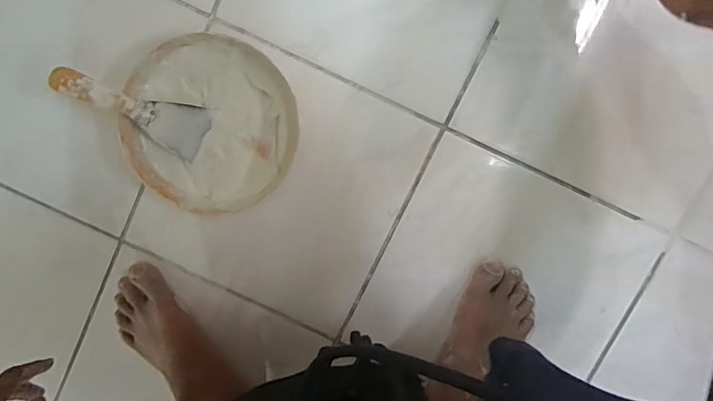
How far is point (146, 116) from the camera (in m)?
0.488
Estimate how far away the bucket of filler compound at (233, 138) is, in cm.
51.8
